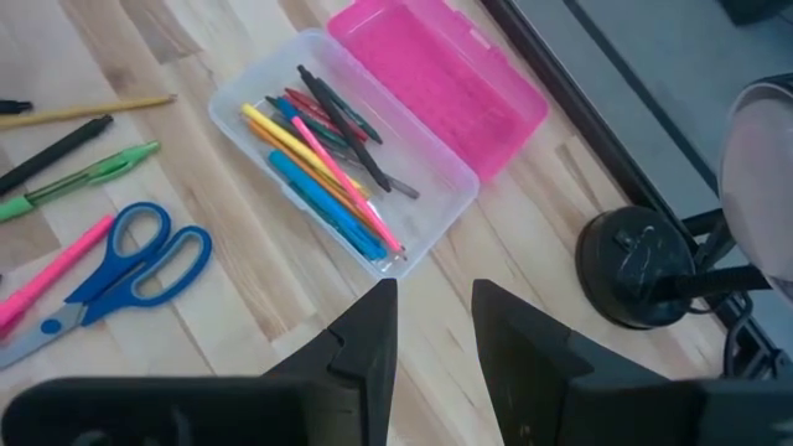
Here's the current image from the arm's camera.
- If you swept your gaze across the photo from one side edge to the other, which edge, left or right, should you start from to reach the scissors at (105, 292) as early as possible?
- left
- With sorted(objs, key=lambda o: -o.x), would the scissors appear before or after a detection at the image's centre column?
- after
